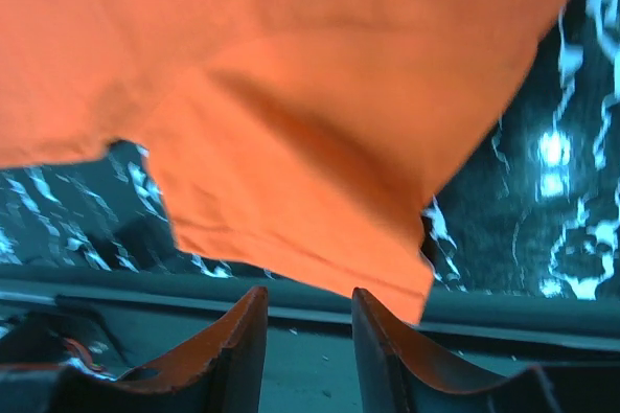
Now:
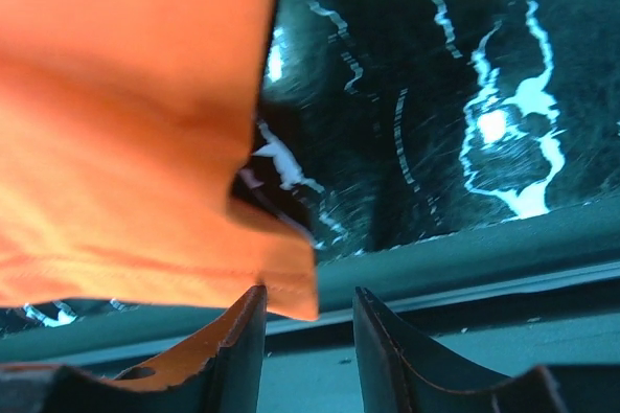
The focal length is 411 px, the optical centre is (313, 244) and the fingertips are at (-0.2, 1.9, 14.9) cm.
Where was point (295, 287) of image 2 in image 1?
[409, 299]
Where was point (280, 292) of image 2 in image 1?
[398, 299]
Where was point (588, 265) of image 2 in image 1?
[611, 338]
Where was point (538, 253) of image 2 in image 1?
[580, 321]
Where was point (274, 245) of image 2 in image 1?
[408, 268]
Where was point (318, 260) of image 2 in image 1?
[432, 286]
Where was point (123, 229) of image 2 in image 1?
[310, 231]
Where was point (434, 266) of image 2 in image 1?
[506, 310]
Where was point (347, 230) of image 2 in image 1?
[460, 273]
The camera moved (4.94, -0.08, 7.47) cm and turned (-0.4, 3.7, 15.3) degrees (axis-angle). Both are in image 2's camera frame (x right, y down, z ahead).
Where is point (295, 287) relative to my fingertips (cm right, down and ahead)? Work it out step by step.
Same point in image 1: (409, 299)
Lens distortion: small
With the camera's turn undone = (409, 299) rotated by (0.4, -3.7, -15.3) degrees = (392, 272)
Disparity in x = 392 - 295 = 97 px
Pixels from centre = 392 - 313 = 79 px
Depth = (focal length * move right - pixels from centre * move ahead) / disparity = (411 * 4.94 - 79 * 7.47) / 97 = (2030.34 - 590.13) / 97 = 1440.21 / 97 = 14.8 cm
Right of the camera = (x - centre x) * depth / focal length = (295 - 313) * 14.8 / 411 = -0.6 cm
Down from the camera = (y - centre y) * depth / focal length = (287 - 244) * 14.8 / 411 = 1.5 cm
From the fingertips = (right, down, depth) - fingertips = (-0.6, 1.5, 14.8) - (-0.2, 1.9, 14.9) = (-0.4, -0.4, -0.1) cm
Between the fingers? yes
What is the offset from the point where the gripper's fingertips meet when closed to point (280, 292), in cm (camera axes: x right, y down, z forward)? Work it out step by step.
Same point in image 1: (398, 299)
Lens distortion: small
With the camera's turn undone = (398, 299) rotated by (0.4, -3.7, -15.3) degrees = (382, 275)
Disparity in x = 382 - 280 = 102 px
Pixels from centre = 382 - 313 = 69 px
Depth = (focal length * move right - pixels from centre * move ahead) / disparity = (411 * 4.94 - 69 * 7.47) / 102 = (2030.34 - 515.43) / 102 = 1514.91 / 102 = 14.9 cm
Right of the camera = (x - centre x) * depth / focal length = (280 - 313) * 14.9 / 411 = -1.2 cm
Down from the camera = (y - centre y) * depth / focal length = (292 - 244) * 14.9 / 411 = 1.7 cm
From the fingertips = (right, down, depth) - fingertips = (-1.2, 1.7, 14.9) - (-0.2, 1.9, 14.9) = (-1.0, -0.2, 0.0) cm
Between the fingers? yes
